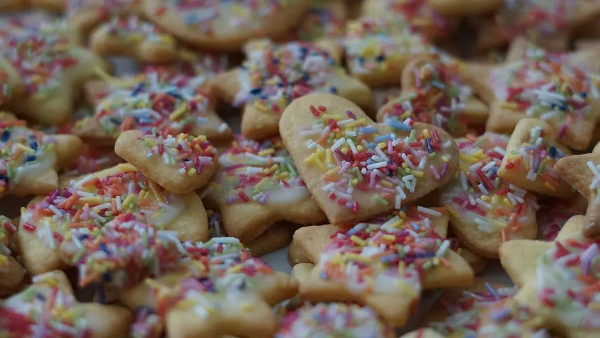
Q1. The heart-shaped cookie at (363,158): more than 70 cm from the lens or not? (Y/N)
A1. N

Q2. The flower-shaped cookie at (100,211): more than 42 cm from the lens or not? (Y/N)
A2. N

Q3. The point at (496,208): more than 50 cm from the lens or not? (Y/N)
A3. N

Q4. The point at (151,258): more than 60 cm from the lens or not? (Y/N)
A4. N

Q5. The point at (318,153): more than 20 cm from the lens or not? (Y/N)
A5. Y

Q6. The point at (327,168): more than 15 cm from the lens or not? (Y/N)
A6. Y

